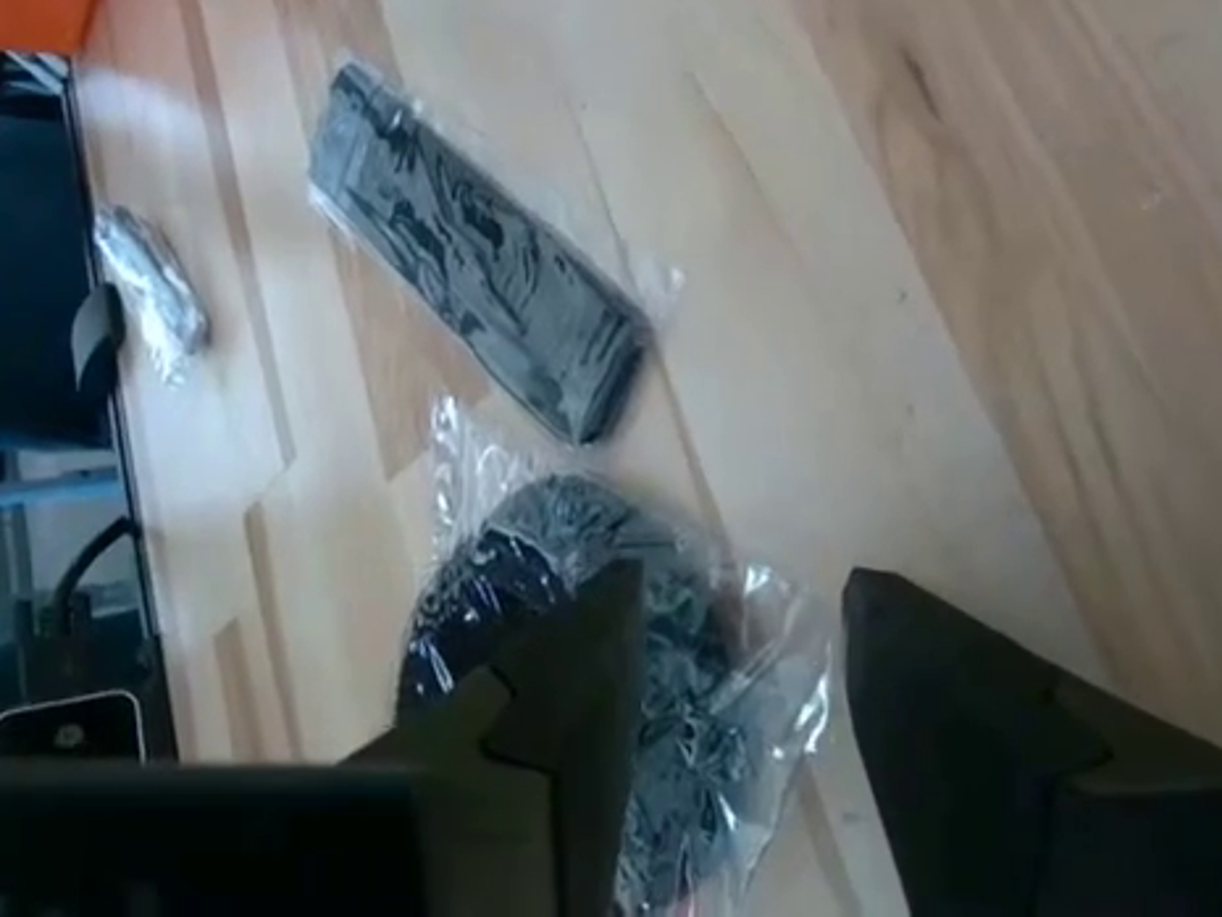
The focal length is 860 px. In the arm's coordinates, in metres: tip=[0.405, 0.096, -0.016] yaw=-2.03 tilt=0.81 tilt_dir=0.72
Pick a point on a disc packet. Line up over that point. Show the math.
Disc packet: at (689, 673)
Spot straight below the gripper: (746, 592)
Gap right in the image ≈ 0.000 m
Gap up in the image ≈ -0.008 m
Image right, in the arm's axes = (cos(yaw), sin(yaw)) = (cos(-2.03), sin(-2.03)) = (-0.443, -0.896)
Image up, in the arm's axes = (-sin(yaw), cos(yaw)) = (0.896, -0.443)
Move = gap right × image right + gap up × image up = 0.000 × (-0.443, -0.896) + (-0.008) × (0.896, -0.443) = (-0.007, 0.004) m
Goal = tip + move = (0.405, 0.096) + (-0.007, 0.004) = (0.398, 0.100) m
Length of the move = √((-0.007)² + 0.004²) = 0.008 m
Lined up already (within 0.02 m)? 0.008 < 0.02, so yes
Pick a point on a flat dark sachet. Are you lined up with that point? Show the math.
Flat dark sachet: at (476, 253)
Spot straight below the gripper: (746, 592)
Gap right in the image ≈ -0.044 m
Gap up in the image ≈ 0.046 m
Image right, in the arm's axes = (cos(yaw), sin(yaw)) = (cos(-2.03), sin(-2.03)) = (-0.443, -0.896)
Image up, in the arm's axes = (-sin(yaw), cos(yaw)) = (0.896, -0.443)
Move = gap right × image right + gap up × image up = -0.044 × (-0.443, -0.896) + 0.046 × (0.896, -0.443) = (0.061, 0.019) m
Goal = tip + move = (0.405, 0.096) + (0.061, 0.019) = (0.466, 0.115) m
Length of the move = √(0.061² + 0.019²) = 0.064 m
Lined up (within 0.02 m)? 0.064 ≥ 0.02, so no
